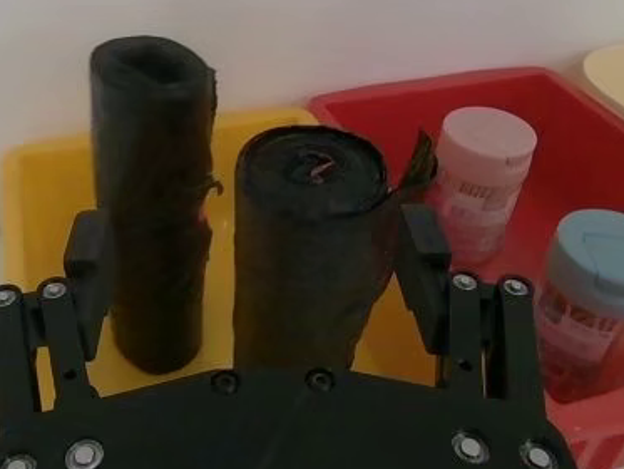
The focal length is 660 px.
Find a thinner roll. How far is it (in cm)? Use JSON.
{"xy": [154, 87], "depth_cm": 24.7}
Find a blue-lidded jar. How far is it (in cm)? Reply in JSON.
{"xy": [611, 263], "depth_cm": 28.9}
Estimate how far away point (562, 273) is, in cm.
30.0
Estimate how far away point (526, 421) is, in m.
0.111
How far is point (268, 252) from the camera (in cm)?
19.7
